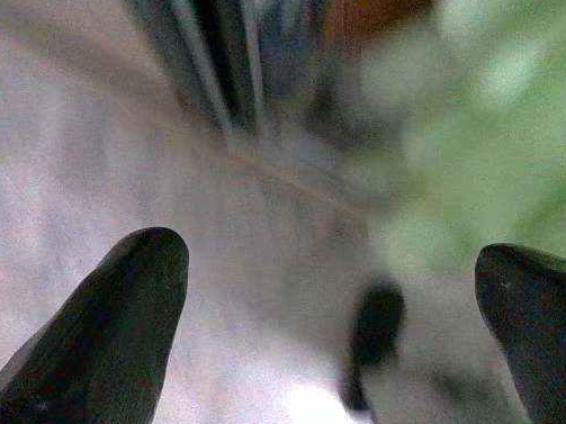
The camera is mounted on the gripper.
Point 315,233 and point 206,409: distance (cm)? Around 31.9 cm, point to point.
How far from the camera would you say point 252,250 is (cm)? About 65.2 cm.
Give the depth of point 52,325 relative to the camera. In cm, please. Maybe 6.6 cm.
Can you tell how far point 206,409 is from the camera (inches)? Estimated at 27.0 in.
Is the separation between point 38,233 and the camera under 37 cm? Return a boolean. false
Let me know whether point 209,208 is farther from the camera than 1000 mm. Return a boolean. false
